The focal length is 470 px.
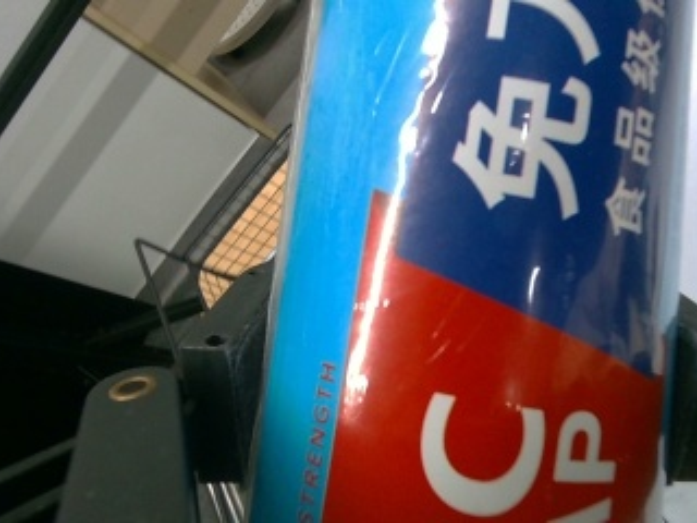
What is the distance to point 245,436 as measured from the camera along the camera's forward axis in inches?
3.09

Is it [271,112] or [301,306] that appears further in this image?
[271,112]

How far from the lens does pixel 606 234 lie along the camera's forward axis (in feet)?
0.185

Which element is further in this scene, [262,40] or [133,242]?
[262,40]

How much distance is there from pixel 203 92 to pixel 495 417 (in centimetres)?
133.4

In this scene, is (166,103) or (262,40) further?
(262,40)

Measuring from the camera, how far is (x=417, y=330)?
0.185 ft

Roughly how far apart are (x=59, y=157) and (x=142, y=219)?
9.71 inches

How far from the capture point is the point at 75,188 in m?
1.191

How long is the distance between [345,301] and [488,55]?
0.114 feet

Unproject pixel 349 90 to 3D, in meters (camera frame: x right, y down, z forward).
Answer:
(0.000, -0.023, 0.063)

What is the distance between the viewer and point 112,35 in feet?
3.520

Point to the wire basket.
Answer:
(247, 219)

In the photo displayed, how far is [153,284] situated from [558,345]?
148.8 centimetres

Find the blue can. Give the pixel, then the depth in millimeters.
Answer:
(497,271), 55 millimeters

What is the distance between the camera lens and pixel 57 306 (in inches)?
51.17

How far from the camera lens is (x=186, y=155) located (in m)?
1.296

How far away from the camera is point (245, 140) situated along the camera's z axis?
136.8 centimetres

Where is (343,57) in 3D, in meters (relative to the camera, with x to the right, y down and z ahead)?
(-0.001, -0.027, 0.064)
